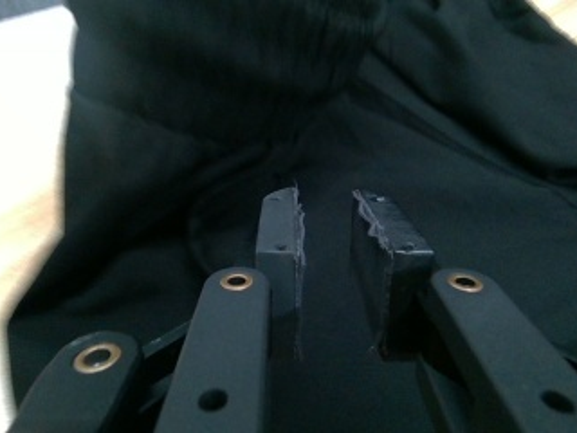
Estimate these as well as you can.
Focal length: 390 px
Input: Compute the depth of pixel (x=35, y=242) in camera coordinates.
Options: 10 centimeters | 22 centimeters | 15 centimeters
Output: 15 centimeters
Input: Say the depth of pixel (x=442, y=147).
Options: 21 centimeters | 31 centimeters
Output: 21 centimeters
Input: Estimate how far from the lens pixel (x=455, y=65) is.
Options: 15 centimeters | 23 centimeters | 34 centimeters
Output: 23 centimeters
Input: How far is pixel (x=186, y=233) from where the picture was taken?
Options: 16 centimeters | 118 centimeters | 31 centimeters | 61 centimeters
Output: 16 centimeters
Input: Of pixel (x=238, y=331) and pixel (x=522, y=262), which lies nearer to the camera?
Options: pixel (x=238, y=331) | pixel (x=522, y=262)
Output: pixel (x=238, y=331)
